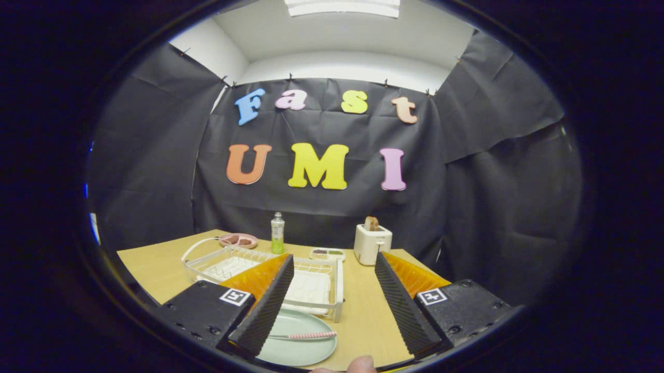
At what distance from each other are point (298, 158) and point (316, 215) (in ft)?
1.310

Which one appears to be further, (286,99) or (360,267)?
(286,99)

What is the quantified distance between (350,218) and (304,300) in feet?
2.171

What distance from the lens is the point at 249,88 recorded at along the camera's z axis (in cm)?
93.3

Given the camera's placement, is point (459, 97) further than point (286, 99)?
No

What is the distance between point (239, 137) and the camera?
0.926 m

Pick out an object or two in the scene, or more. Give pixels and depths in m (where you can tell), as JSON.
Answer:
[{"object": "white dish rack", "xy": [316, 285], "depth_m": 0.402}, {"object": "pink dish", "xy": [238, 240], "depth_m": 0.722}, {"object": "small tray", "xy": [327, 254], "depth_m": 0.696}, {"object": "pale green plate", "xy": [299, 344]}, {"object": "wooden table", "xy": [363, 311], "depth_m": 0.280}, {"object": "bottle", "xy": [278, 233], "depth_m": 0.672}]

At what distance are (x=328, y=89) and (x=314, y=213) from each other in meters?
0.972

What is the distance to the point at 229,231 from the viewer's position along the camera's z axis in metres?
0.869

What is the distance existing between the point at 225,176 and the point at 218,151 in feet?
0.678

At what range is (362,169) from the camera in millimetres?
979

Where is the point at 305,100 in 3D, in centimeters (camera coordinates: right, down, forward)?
(-21.3, -71.2, 96.9)

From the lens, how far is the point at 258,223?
0.899m

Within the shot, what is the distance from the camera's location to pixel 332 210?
94.1cm

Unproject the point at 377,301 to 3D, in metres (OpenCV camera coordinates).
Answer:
(0.104, 0.322, 0.321)

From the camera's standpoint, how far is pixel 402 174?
0.969 m

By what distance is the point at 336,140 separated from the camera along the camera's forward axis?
97.8 cm
